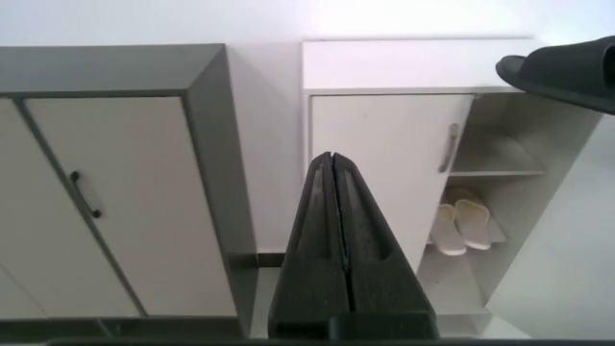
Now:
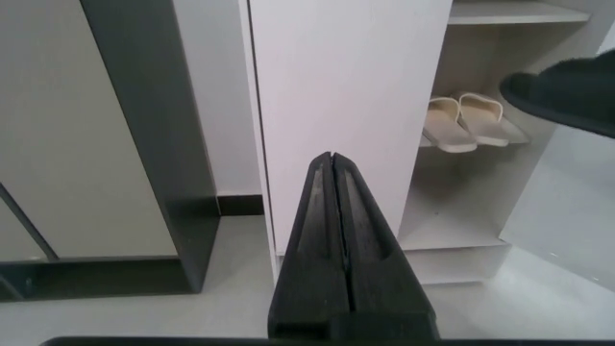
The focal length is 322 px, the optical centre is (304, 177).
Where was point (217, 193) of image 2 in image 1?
[257, 251]
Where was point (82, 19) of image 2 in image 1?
[201, 191]
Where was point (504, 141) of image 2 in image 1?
[487, 246]
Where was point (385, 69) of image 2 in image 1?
[401, 215]
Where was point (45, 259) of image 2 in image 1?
[138, 316]
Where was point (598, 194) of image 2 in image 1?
[554, 292]
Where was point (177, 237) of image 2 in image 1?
[238, 304]
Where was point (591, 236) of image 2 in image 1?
[551, 319]
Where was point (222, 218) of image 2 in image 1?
[260, 269]
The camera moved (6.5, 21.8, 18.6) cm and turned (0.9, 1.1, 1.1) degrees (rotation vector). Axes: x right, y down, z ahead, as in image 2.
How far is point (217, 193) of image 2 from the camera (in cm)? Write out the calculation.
Match in image 1: (257, 251)
Lens distortion: small
With the camera's turn undone = (257, 251) rotated by (-0.9, -1.1, -1.1) degrees = (252, 258)
Disparity in y = 258 - 193 = 65 px
Pixels from centre = 258 - 177 = 81 px
Depth = (focal length × move down - pixels from centre × move ahead) / disparity = (322 × 21.8 - 81 × 18.6) / 65 = (7019.6 - 1506.6) / 65 = 5513 / 65 = 84.8 cm
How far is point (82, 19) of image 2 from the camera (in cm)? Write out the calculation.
Match in image 1: (201, 191)
Lens distortion: small
With the camera's turn undone = (201, 191) rotated by (-0.9, -1.1, -1.1) degrees = (194, 198)
Disparity in y = 198 - 19 = 179 px
Pixels from centre = 198 - 177 = 21 px
Depth = (focal length × move down - pixels from centre × move ahead) / disparity = (322 × 21.8 - 21 × 18.6) / 179 = (7019.6 - 390.6) / 179 = 6629 / 179 = 37.0 cm
